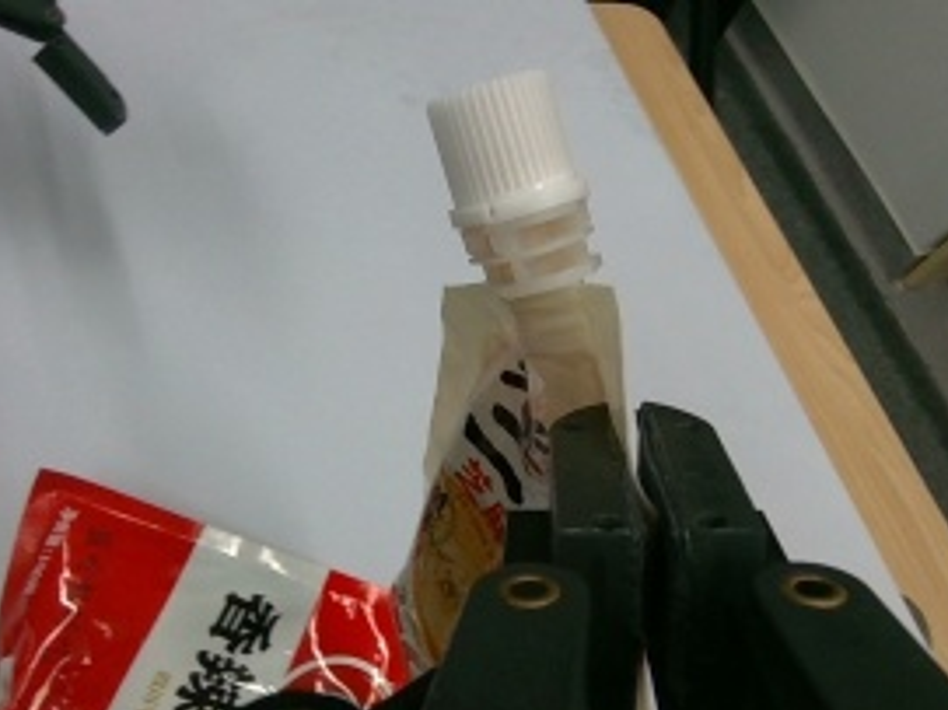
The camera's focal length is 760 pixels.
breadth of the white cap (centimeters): 1.5
